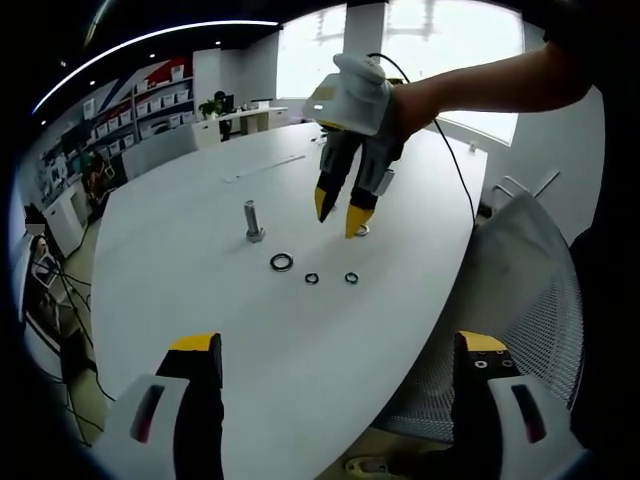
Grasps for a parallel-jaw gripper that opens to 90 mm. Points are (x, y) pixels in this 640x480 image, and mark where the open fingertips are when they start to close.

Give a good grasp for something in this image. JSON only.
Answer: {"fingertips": [[233, 224], [270, 216]]}

